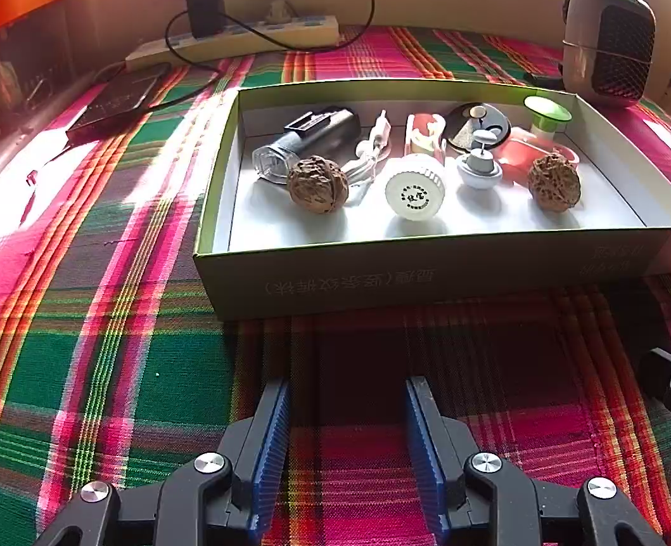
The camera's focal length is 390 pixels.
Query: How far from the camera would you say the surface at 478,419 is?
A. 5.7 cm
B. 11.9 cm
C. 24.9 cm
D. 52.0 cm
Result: B
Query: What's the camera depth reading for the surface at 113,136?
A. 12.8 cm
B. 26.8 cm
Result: B
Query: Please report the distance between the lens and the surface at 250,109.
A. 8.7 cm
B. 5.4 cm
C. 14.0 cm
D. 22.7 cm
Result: D
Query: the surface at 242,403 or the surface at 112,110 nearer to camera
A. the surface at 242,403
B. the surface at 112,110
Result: A
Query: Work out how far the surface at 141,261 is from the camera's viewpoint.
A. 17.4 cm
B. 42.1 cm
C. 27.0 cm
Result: A
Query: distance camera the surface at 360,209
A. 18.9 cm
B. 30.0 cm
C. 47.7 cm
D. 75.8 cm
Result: A
